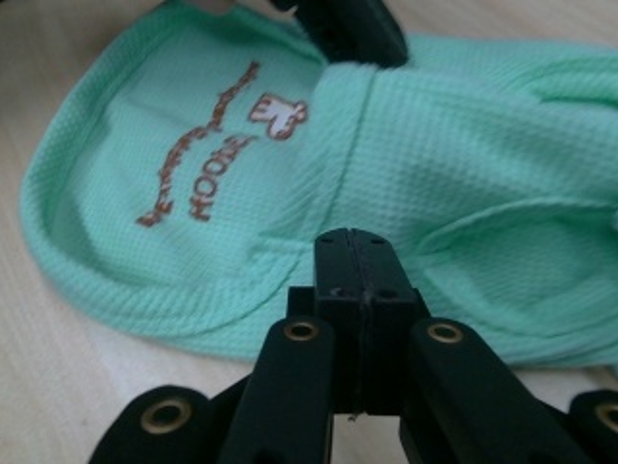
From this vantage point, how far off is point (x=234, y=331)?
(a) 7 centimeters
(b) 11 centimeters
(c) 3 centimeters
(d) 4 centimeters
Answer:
b
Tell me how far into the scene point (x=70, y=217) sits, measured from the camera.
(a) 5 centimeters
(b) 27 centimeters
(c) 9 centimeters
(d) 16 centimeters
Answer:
d
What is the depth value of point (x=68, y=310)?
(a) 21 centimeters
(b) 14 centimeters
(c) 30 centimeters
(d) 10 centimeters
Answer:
b
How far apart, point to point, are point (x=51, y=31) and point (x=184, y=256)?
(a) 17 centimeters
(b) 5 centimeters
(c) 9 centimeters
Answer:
a
